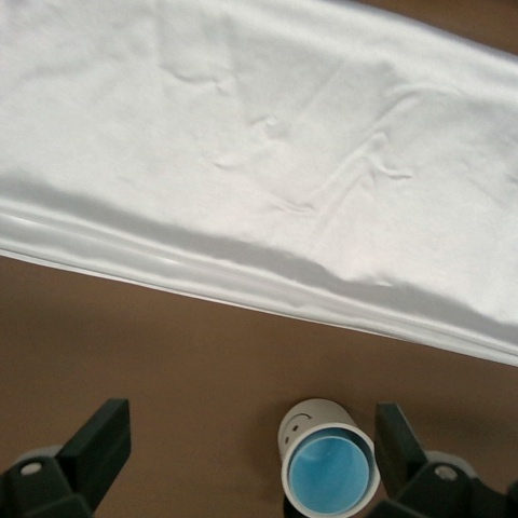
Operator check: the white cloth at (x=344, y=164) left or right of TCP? right
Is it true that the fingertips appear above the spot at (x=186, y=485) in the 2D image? yes
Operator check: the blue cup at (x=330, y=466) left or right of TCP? right
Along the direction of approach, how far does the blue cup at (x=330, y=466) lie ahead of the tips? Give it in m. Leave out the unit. 0.223
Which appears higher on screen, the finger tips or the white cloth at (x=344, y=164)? the white cloth at (x=344, y=164)
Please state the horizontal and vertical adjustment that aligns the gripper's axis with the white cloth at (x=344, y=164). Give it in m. 0.083 right / 0.146 up
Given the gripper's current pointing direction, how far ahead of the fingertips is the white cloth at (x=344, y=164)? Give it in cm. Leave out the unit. 32.0
